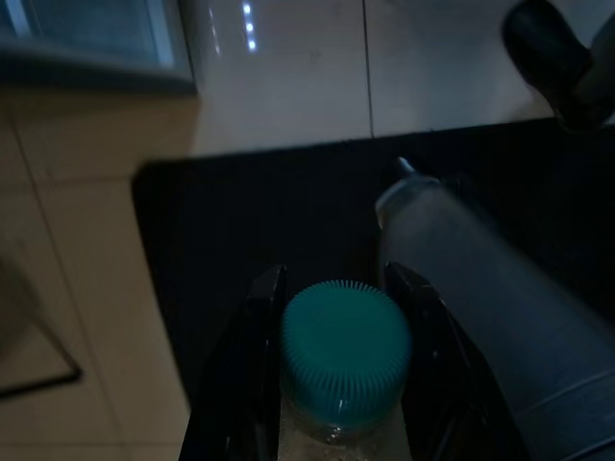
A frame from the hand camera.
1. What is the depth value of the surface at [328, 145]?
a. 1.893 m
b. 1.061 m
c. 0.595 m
c. 0.595 m
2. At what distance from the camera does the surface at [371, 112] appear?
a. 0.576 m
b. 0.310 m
a. 0.576 m
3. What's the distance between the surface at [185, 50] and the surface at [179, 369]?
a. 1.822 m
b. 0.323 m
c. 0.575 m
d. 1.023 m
c. 0.575 m
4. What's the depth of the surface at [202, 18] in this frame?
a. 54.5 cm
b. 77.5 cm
a. 54.5 cm
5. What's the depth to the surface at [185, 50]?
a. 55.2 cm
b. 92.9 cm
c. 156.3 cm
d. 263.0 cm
a. 55.2 cm
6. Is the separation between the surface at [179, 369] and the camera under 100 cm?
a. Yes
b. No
a. Yes
